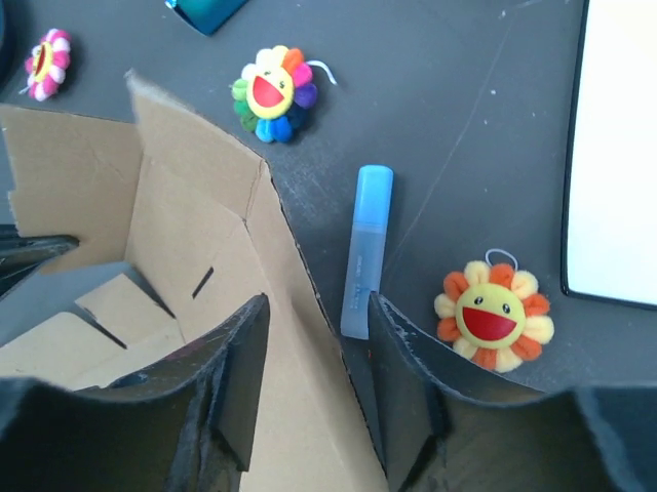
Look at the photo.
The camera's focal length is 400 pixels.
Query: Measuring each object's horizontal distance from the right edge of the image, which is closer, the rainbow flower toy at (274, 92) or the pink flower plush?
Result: the rainbow flower toy
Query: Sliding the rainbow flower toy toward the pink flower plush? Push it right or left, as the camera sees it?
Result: left
